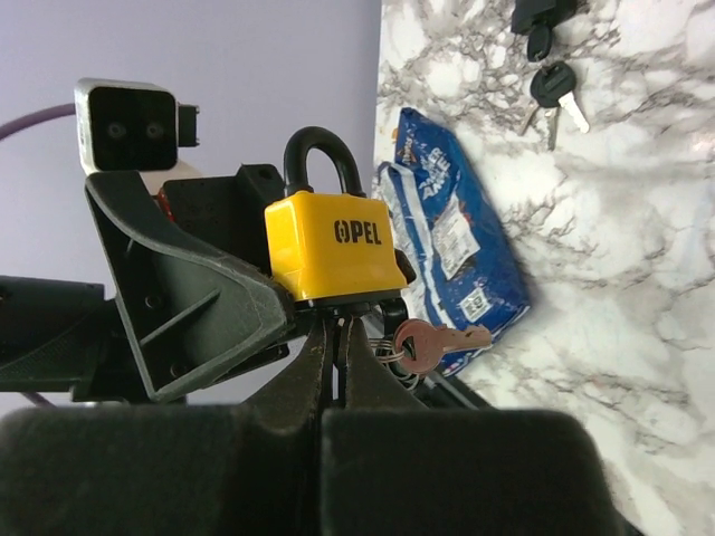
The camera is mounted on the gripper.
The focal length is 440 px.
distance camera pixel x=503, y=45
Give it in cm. 42.8 centimetres
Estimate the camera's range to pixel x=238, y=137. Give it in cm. 67.2 centimetres
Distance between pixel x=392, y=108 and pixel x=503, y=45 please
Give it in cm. 24.3 centimetres
